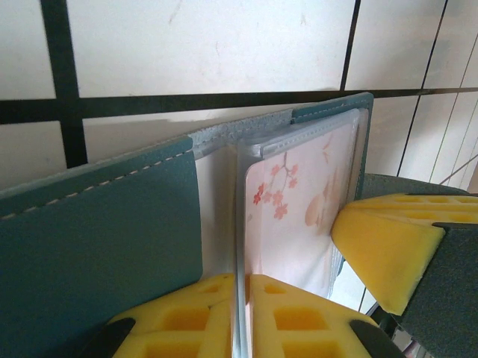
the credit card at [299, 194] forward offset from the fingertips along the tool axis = 0.023 meters
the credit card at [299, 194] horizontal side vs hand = right
